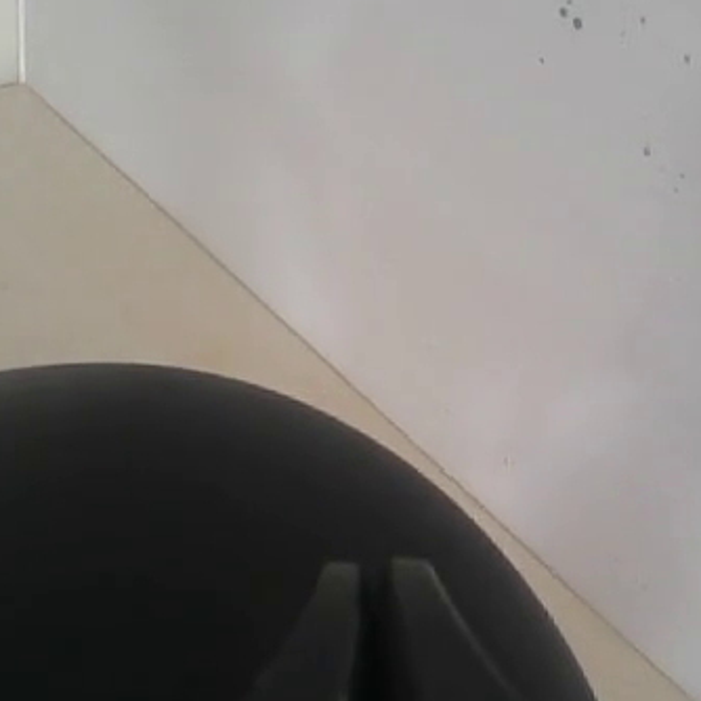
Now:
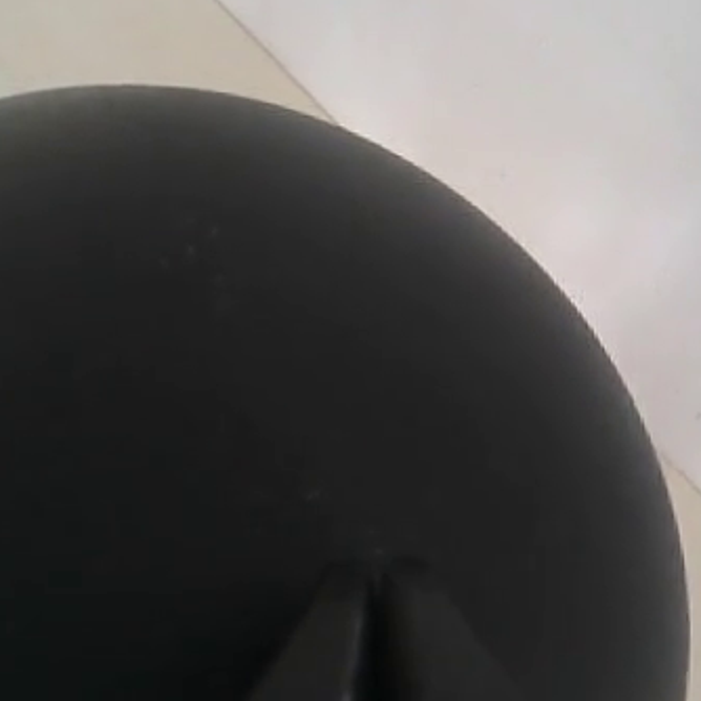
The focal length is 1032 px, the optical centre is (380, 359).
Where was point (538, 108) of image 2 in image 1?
[456, 285]
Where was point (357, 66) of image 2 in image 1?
[278, 251]
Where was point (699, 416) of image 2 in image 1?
[643, 585]
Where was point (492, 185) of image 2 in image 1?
[417, 361]
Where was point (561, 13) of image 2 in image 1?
[470, 197]
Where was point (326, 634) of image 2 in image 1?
on the gripper
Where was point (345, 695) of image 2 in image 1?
on the gripper
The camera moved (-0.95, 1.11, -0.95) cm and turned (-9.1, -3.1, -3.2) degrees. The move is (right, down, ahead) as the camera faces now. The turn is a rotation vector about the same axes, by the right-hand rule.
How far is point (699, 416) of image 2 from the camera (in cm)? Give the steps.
Same point in image 1: (643, 585)
Lens distortion: small
Without the rotation = (643, 585) rotated by (9.1, 3.1, 3.2) degrees = (688, 435)
Disparity in y = 435 - 416 = 19 px
Pixels from centre = 435 - 359 = 76 px
Depth = (focal length * move down - pixels from centre * move ahead) / disparity = (1032 * 1.11 - 76 * (-0.95)) / 19 = (1145.52 - (-72.2)) / 19 = 1217.72 / 19 = 64.1 cm
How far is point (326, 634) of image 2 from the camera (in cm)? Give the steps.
Same point in image 1: it moves with the camera, so can't triangulate
Depth by eye ≈ 9.6 cm
